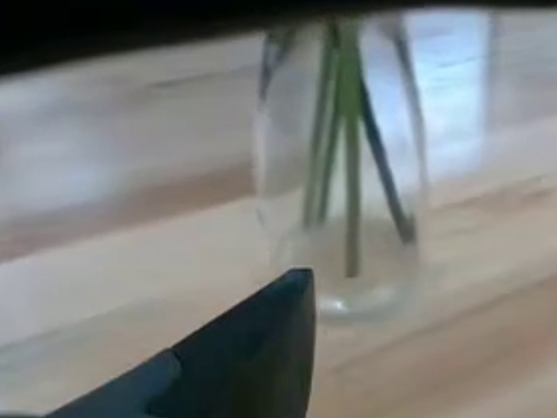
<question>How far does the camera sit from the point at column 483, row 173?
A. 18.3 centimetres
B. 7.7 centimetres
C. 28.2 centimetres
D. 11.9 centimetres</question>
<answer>C</answer>
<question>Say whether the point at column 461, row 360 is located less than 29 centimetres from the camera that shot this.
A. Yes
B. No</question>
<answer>A</answer>
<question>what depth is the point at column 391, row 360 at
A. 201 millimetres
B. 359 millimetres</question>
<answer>A</answer>
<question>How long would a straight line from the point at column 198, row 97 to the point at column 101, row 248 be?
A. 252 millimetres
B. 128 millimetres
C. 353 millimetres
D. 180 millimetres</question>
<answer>B</answer>
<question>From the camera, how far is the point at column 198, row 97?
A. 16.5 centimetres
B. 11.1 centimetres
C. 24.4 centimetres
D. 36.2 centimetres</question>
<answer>D</answer>
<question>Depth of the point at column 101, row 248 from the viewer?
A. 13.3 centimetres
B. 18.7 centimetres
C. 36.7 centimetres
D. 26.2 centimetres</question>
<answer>D</answer>
